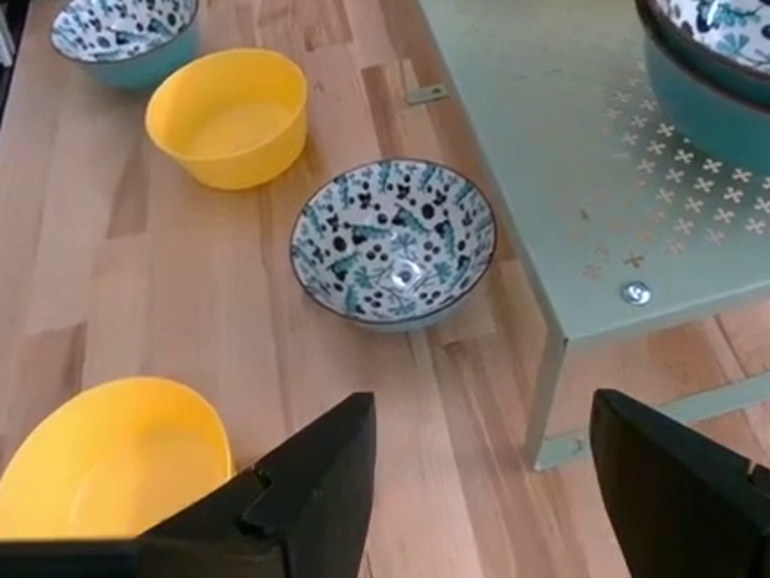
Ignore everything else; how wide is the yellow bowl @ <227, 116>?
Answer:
Somewhere near 4.7 inches.
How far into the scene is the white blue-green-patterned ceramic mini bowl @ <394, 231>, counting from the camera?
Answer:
Approximately 15.3 inches.
